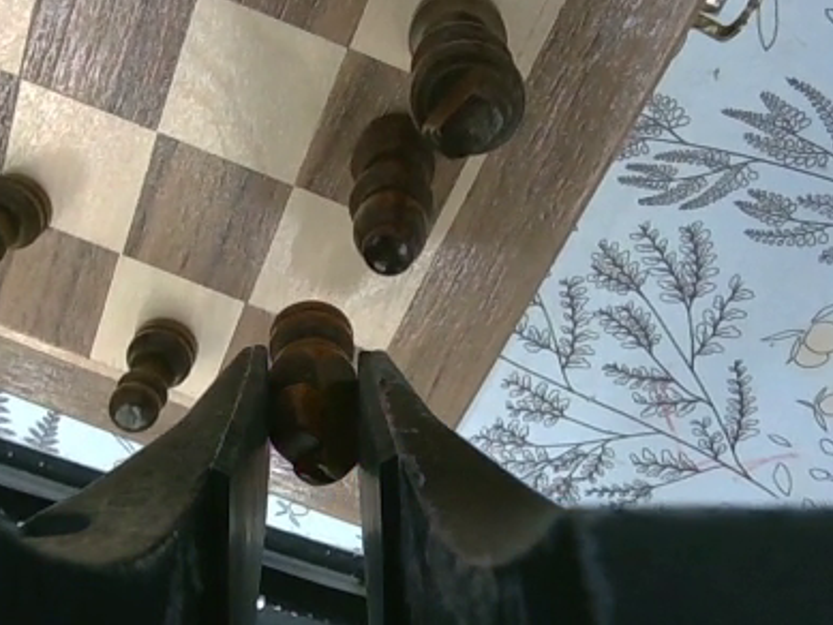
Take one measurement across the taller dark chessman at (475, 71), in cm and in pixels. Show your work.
Physical size ~ 1.5 cm
Edge pixels: (412, 71), (517, 71)
Apparent size = 517 - 412 = 105 px
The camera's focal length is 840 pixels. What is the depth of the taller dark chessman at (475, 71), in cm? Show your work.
Distance from the camera = focal length * physical size / apparent size = 840 * 1.5 / 105 = 12.0 cm
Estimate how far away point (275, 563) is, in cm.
26.9
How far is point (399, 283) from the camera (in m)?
0.181
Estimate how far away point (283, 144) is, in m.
0.170
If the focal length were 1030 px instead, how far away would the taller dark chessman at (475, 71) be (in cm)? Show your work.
Distance from the camera = focal length * physical size / apparent size = 1030 * 1.5 / 105 = 14.7 cm
